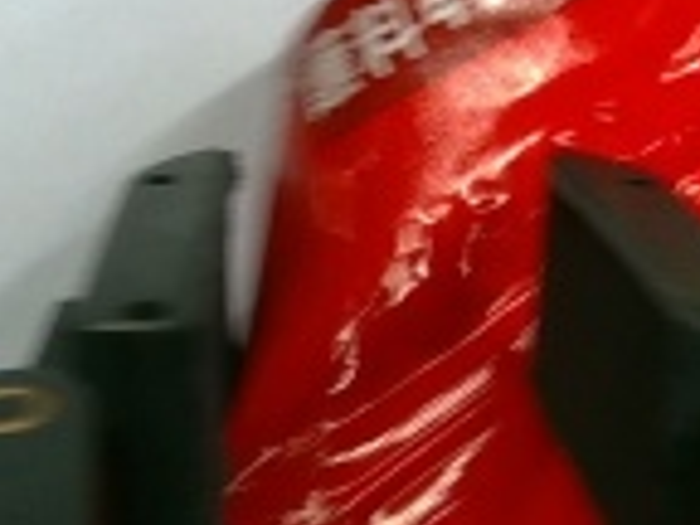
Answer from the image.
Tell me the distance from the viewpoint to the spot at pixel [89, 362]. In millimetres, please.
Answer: Estimated at 75 mm.
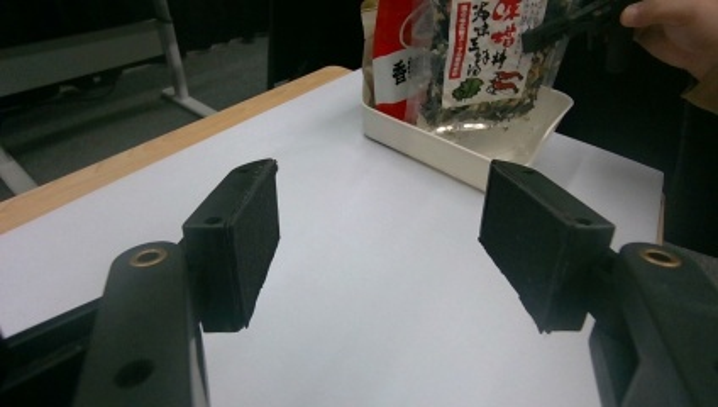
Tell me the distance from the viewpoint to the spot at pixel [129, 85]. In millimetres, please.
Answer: Estimated at 1950 mm.
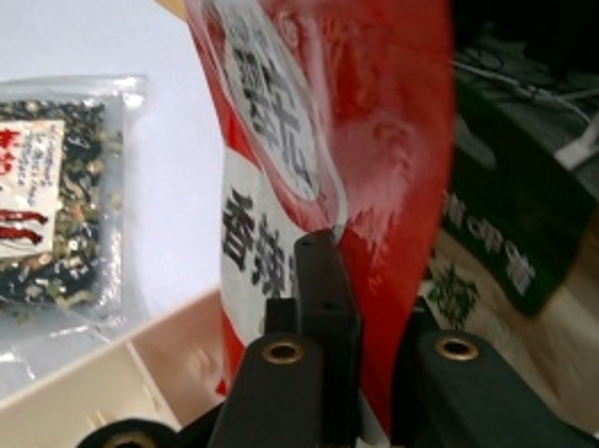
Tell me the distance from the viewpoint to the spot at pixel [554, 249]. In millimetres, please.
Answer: Estimated at 107 mm.
